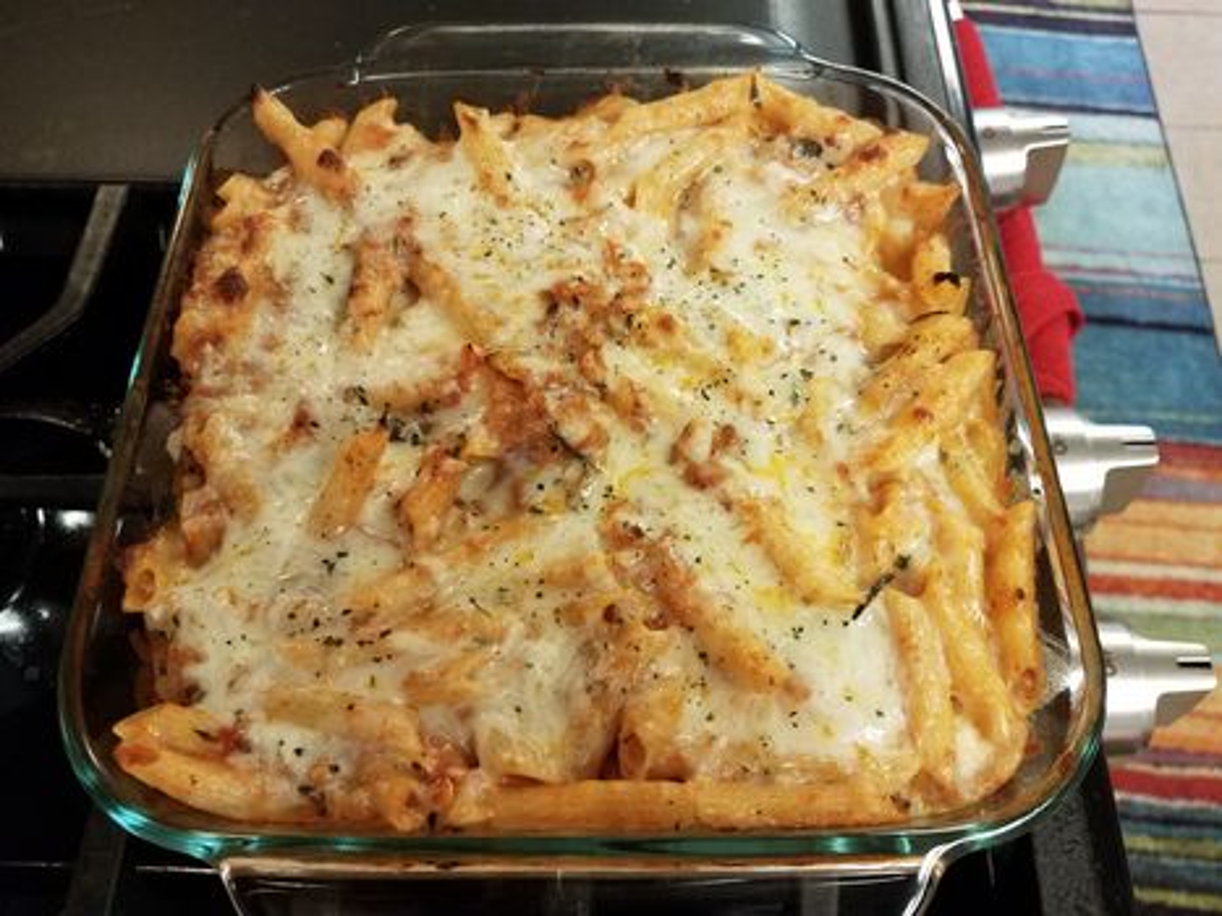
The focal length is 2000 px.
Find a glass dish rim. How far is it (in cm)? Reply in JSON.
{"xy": [595, 849], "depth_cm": 41.4}
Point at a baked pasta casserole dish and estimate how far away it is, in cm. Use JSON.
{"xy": [587, 482], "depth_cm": 47.6}
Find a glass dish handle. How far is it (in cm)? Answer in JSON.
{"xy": [571, 45], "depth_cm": 58.9}
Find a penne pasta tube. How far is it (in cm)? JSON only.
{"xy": [1016, 603], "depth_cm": 46.1}
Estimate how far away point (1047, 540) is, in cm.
47.3
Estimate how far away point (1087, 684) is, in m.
0.448
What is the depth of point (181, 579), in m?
0.468
